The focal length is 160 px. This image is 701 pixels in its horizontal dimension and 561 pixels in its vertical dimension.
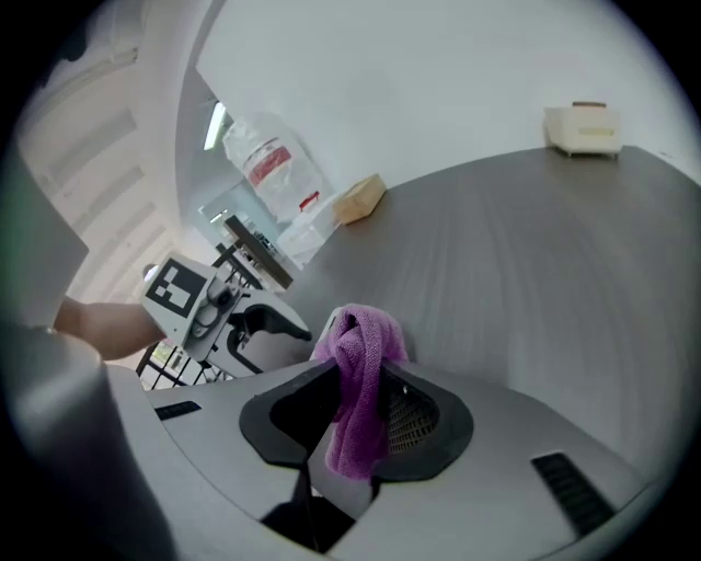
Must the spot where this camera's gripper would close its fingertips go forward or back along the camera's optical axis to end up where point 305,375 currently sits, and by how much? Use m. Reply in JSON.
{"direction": "back", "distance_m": 0.028}

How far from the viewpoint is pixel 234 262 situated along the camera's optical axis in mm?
1609

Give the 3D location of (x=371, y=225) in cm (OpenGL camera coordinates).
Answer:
(4.5, 14.7, -44.5)

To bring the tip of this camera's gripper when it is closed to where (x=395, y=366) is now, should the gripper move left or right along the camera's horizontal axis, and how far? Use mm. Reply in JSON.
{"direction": "right", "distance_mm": 31}

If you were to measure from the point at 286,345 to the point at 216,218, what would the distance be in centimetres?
448.4

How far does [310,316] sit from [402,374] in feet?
0.810

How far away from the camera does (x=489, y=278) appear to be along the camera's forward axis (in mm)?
159

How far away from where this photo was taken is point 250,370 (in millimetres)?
150

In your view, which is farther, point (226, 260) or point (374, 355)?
point (226, 260)

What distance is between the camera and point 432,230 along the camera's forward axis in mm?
279

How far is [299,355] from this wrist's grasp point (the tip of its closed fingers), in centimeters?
16.9

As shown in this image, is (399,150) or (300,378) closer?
(300,378)

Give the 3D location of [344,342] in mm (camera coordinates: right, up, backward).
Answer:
(-7, -40, -99)

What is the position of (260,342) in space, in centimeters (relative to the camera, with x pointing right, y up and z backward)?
(-21.8, -14.6, -33.3)

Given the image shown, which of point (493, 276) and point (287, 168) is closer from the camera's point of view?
point (493, 276)

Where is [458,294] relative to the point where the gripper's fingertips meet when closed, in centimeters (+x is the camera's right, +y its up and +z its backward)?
(12.4, 3.5, -6.4)

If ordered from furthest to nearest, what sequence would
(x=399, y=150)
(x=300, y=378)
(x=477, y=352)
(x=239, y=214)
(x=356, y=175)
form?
(x=239, y=214) > (x=356, y=175) > (x=399, y=150) > (x=477, y=352) > (x=300, y=378)

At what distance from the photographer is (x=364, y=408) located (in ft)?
0.292

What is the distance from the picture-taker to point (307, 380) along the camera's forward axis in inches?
2.91

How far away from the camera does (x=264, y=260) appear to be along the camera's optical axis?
1837mm

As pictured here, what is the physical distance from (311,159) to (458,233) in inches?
28.04

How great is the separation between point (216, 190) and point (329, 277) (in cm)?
446.9

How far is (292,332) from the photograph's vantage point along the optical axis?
8.21 inches

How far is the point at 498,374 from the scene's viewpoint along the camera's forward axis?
0.098 metres

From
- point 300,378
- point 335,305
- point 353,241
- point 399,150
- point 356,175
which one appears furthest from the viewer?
point 356,175

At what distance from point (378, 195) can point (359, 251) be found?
12.69 inches

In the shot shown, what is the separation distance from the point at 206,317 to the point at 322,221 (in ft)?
1.668
